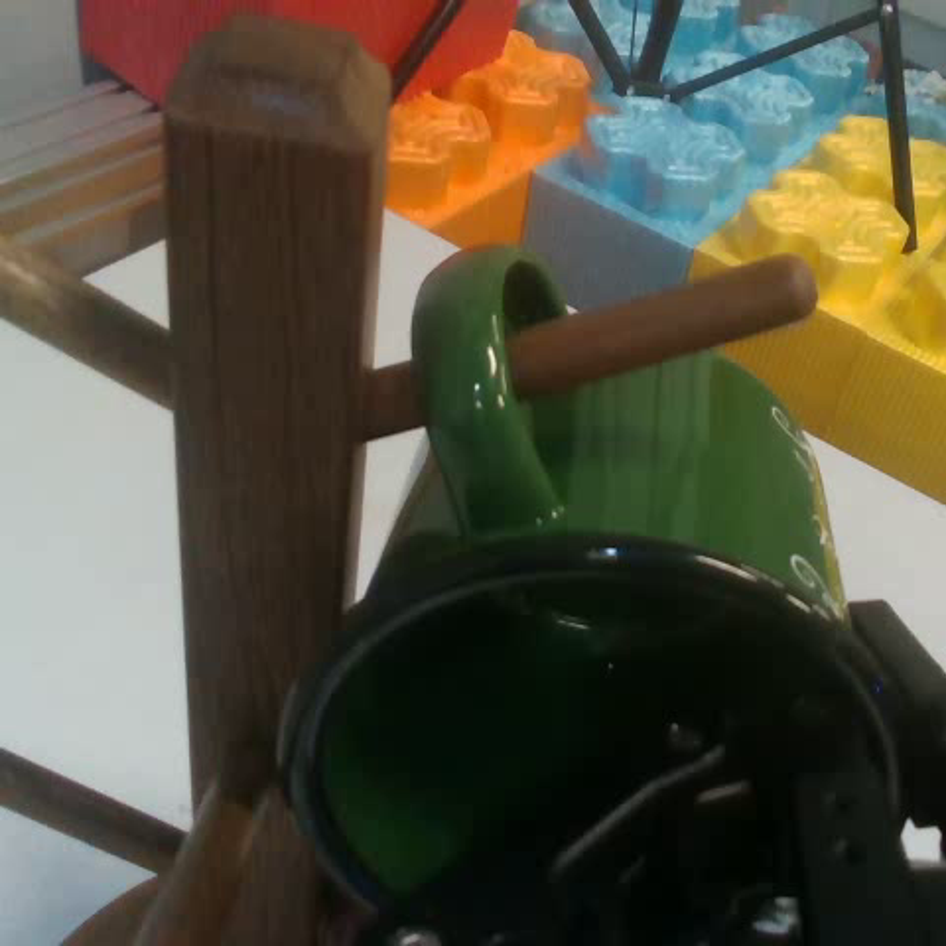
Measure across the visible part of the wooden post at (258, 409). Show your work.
Actual size ≈ 2.2 cm
Edges: (176, 409), (359, 409)
Size in the image = 359 - 176 = 183 px
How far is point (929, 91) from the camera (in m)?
1.163
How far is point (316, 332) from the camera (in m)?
0.140
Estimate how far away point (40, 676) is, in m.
0.425
